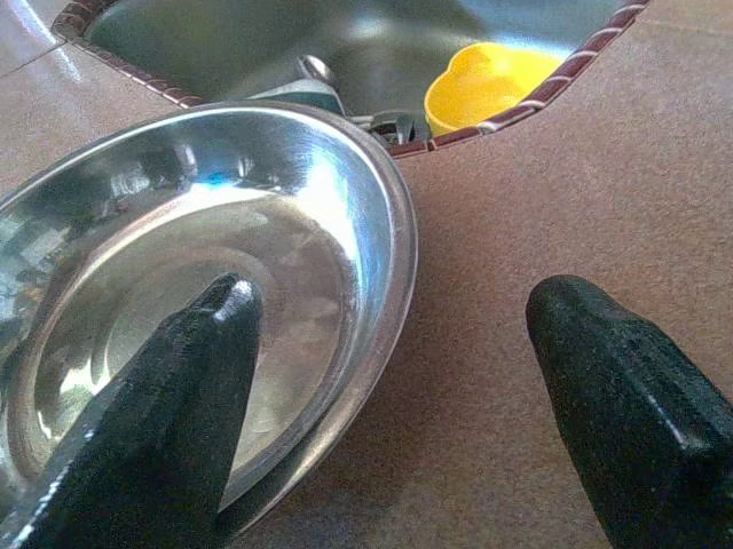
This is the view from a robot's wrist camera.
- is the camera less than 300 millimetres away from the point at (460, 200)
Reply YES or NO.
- YES.
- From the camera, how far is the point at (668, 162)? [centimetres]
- That's 13.8 centimetres.
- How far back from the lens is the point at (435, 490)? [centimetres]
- The camera is 9.6 centimetres from the point at (435, 490).
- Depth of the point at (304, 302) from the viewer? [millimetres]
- Looks like 136 millimetres.
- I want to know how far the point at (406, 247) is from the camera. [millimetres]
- 107 millimetres, roughly.
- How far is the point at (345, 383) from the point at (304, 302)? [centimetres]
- Somewhere around 5.2 centimetres.
